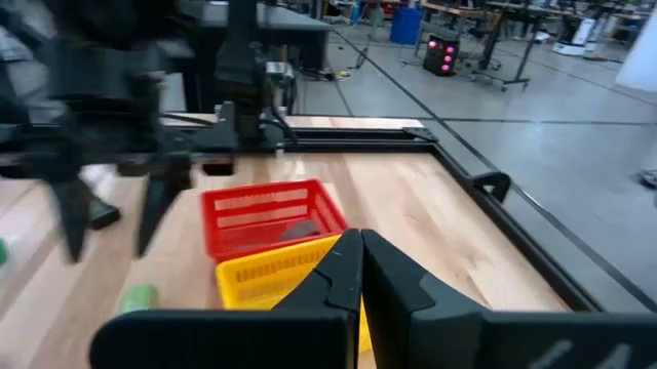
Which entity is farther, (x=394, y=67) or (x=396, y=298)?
(x=394, y=67)

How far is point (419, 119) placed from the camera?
320.8 cm

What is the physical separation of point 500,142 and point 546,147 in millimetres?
447

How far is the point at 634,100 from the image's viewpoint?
15.228ft

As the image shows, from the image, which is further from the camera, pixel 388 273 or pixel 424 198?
pixel 424 198

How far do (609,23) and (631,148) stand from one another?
3.560 metres

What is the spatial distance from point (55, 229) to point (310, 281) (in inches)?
18.53

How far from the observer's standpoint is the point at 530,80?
4.832m

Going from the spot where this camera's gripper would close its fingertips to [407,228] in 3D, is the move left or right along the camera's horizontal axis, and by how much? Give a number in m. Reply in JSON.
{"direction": "right", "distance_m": 0.101}

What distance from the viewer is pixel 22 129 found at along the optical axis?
232 millimetres

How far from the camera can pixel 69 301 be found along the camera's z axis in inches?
12.77

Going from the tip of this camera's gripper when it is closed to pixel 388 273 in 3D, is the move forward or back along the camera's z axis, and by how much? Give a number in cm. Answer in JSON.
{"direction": "back", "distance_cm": 3.6}

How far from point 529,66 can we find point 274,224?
6.301m

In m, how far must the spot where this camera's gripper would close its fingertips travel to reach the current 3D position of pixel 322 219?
0.321

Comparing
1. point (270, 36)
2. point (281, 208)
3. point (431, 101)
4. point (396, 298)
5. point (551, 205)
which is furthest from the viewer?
point (431, 101)

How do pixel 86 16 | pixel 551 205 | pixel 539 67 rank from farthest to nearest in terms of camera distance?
1. pixel 539 67
2. pixel 551 205
3. pixel 86 16

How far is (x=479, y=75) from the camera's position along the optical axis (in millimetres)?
4753

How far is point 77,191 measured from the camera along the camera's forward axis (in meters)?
0.243

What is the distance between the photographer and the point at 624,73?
4.764m

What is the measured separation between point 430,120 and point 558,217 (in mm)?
1495

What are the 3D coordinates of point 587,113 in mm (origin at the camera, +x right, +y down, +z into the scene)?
(3140, -885, 3993)

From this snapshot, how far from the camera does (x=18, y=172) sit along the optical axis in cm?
26.2

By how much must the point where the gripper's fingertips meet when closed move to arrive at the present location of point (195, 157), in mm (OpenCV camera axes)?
(-117, -42, 157)

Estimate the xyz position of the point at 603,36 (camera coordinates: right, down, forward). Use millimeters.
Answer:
(4517, -2467, 5427)

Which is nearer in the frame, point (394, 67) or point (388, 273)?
point (388, 273)

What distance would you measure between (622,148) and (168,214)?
161.50 inches

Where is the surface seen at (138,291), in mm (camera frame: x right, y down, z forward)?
(-183, 101, 317)
